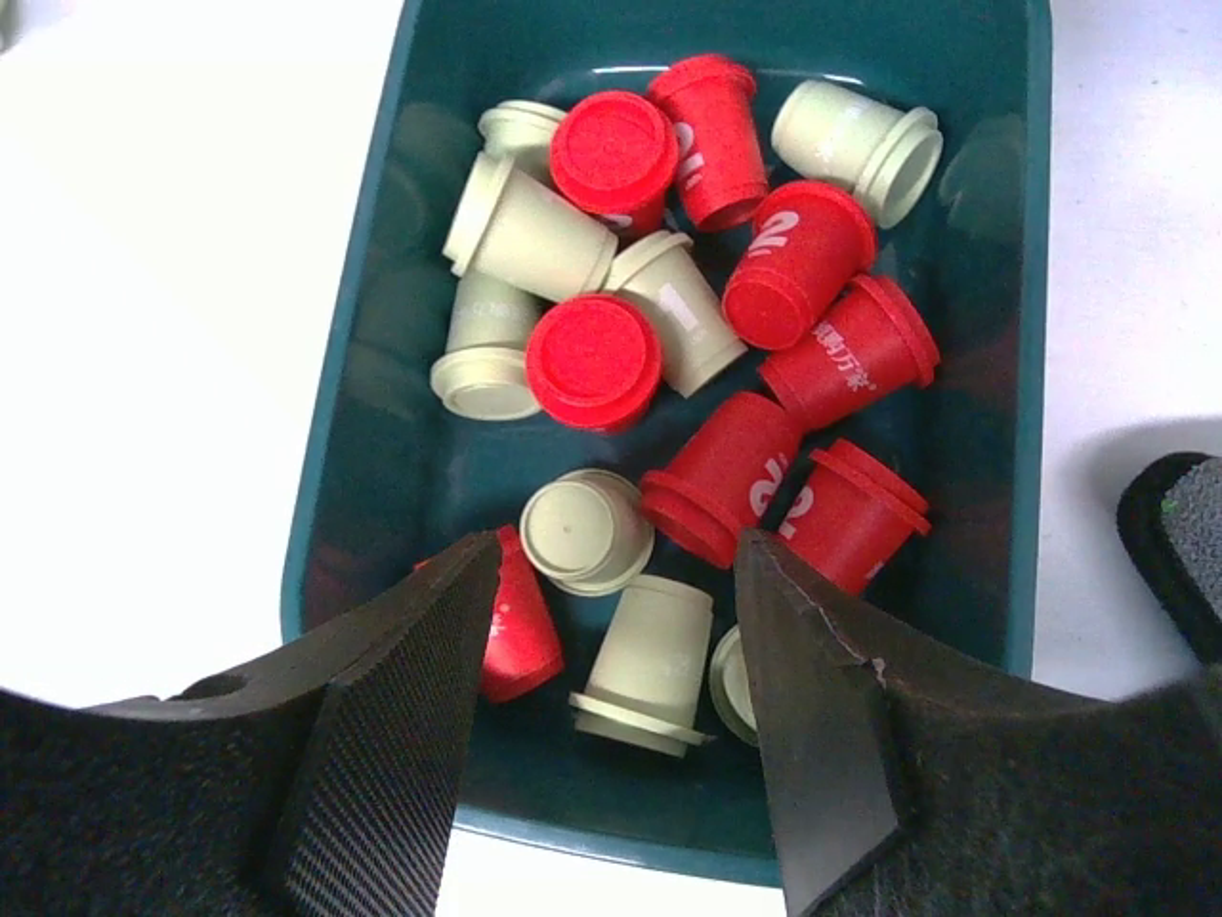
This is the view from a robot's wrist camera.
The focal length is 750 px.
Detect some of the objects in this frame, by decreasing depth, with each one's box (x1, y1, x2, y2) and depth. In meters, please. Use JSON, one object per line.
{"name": "white plastic cup", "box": [477, 99, 565, 187], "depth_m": 0.223}
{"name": "red plastic cup", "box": [647, 53, 768, 231], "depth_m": 0.219}
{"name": "white plastic cup", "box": [430, 271, 540, 422], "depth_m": 0.210}
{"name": "white plastic cup", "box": [605, 231, 748, 397], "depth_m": 0.209}
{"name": "dark green plastic bin", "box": [283, 0, 1050, 883], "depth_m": 0.208}
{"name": "white plastic cup", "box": [771, 80, 943, 229], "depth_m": 0.207}
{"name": "red plastic cup", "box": [550, 90, 678, 239], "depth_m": 0.207}
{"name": "red plastic cup", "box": [479, 525, 563, 703], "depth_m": 0.202}
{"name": "red plastic cup", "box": [758, 275, 939, 432], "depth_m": 0.201}
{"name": "red plastic cup", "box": [722, 181, 876, 350], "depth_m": 0.201}
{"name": "white plastic cup", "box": [443, 153, 617, 302], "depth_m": 0.199}
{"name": "red plastic cup", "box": [642, 392, 800, 569], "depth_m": 0.199}
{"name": "red plastic cup", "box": [525, 294, 663, 434], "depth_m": 0.197}
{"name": "red plastic cup", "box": [779, 441, 930, 594], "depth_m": 0.195}
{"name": "white plastic cup", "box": [571, 575, 712, 757], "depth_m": 0.193}
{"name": "white plastic cup", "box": [519, 470, 655, 596], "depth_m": 0.189}
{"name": "black fabric object", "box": [1117, 453, 1222, 665], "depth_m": 0.188}

